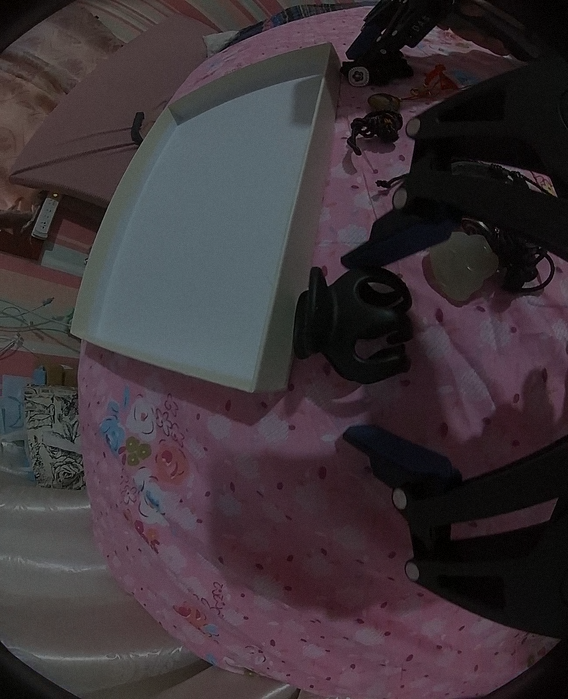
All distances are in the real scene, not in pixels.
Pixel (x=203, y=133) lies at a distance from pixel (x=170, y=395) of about 27.8 centimeters.
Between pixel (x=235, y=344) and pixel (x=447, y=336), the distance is 11.4 centimeters.
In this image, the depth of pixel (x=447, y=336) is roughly 10.5 centimeters.
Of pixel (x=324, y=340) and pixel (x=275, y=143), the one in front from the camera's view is pixel (x=324, y=340).
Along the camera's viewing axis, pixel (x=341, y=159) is 14.2 centimeters out.
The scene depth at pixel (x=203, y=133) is 22.1 centimeters.
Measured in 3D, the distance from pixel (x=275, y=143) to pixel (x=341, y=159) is 6.4 centimeters.
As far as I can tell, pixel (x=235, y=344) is 15.7 centimeters from the camera.
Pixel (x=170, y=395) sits 17.4 centimeters from the camera.
